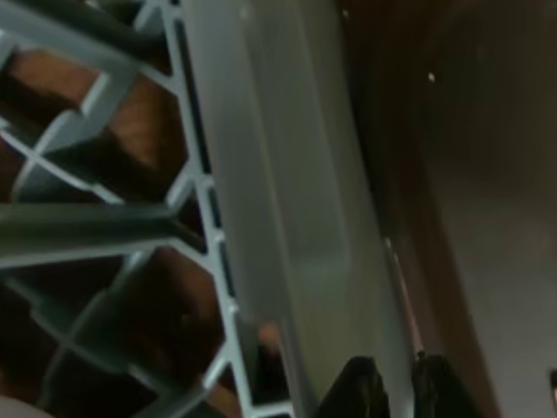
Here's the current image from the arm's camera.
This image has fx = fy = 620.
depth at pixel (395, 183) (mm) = 184
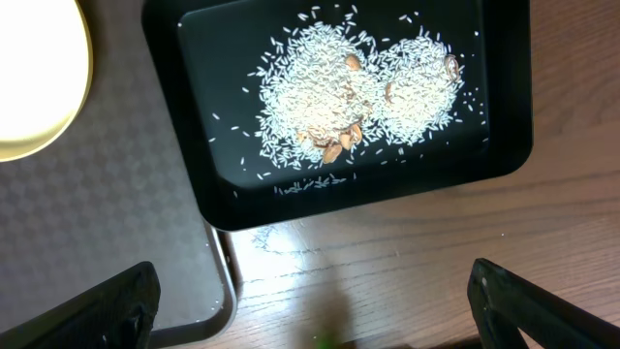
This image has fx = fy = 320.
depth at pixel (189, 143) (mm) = 258
